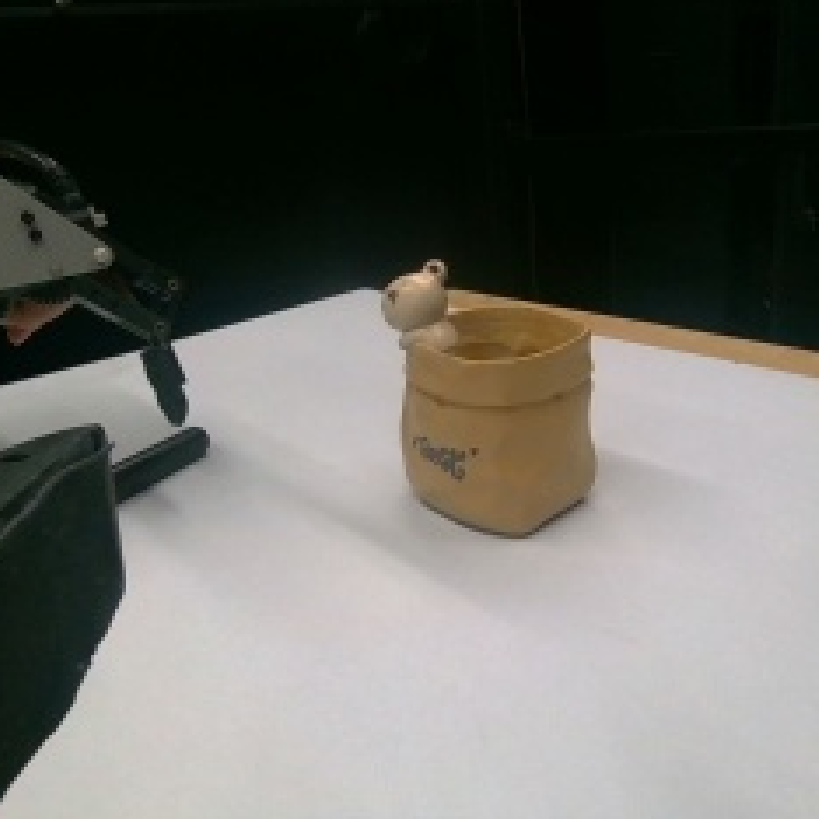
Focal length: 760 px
the small tan bag-shaped holder breadth (cm): 7.6
distance camera to the small tan bag-shaped holder (cm): 28.7
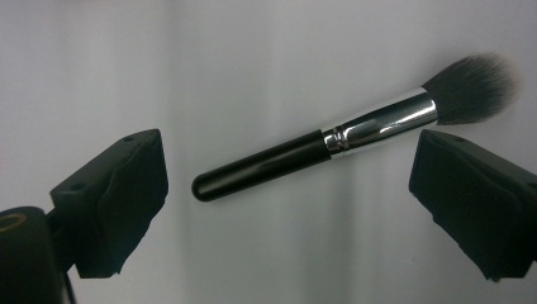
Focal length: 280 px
the brush handle breadth (cm): 1.5
distance camera to the makeup brush (cm): 12.0
